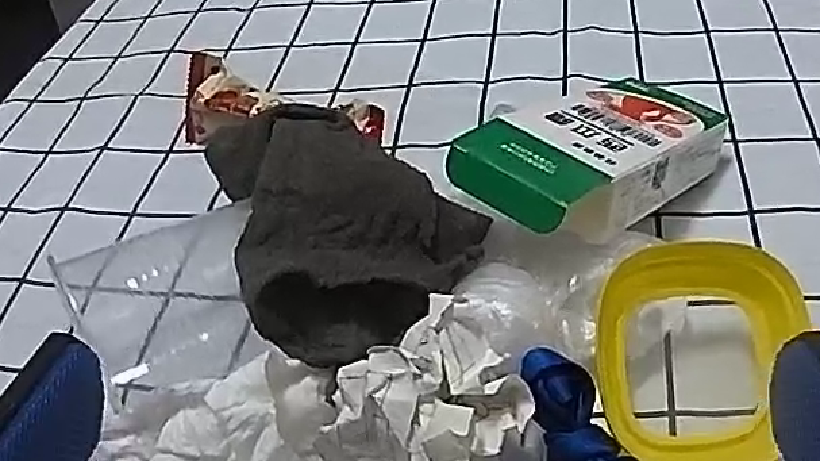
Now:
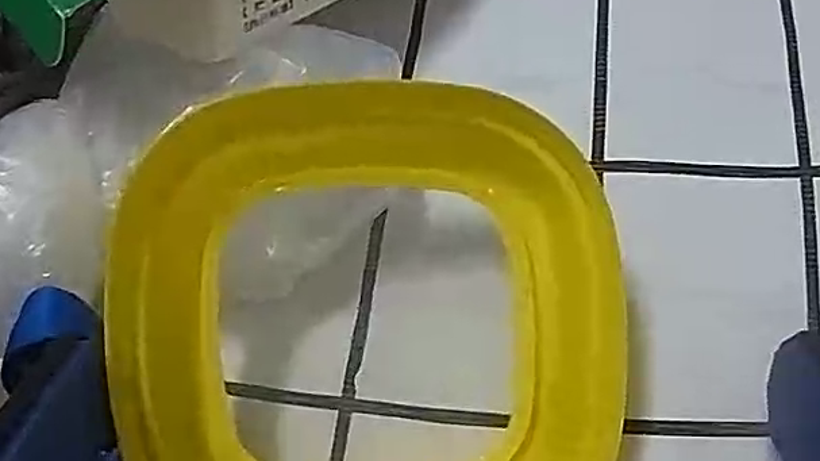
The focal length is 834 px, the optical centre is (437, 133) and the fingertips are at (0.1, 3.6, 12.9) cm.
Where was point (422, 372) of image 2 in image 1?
[703, 397]
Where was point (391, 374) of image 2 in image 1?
[688, 399]
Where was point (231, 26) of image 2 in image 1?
[611, 226]
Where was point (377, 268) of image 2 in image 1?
[671, 355]
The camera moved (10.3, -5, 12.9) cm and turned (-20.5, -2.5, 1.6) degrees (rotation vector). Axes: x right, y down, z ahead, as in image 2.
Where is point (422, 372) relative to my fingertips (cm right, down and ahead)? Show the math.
Match in image 1: (703, 397)
Lens distortion: too large to triangulate
Depth ≈ 13.6 cm
Right of the camera = (x - centre x) * depth / focal length = (422 - 437) * 13.6 / 834 = -0.2 cm
Down from the camera = (y - centre y) * depth / focal length = (372 - 133) * 13.6 / 834 = 3.9 cm
From the fingertips = (right, down, depth) - fingertips = (-0.2, 3.9, 13.6) - (0.1, 3.6, 12.9) = (-0.3, 0.3, 0.7) cm
If I closed now, would that point be between the fingertips? maybe
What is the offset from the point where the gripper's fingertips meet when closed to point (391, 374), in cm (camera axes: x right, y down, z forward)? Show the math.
Match in image 1: (688, 399)
Lens distortion: too large to triangulate
Depth ≈ 13.6 cm
Right of the camera ≈ -0.8 cm
Down from the camera ≈ 4.1 cm
From the fingertips = (right, down, depth) - fingertips = (-0.8, 4.1, 13.6) - (0.1, 3.6, 12.9) = (-0.9, 0.5, 0.7) cm
If I closed now, would that point be between the fingertips? maybe
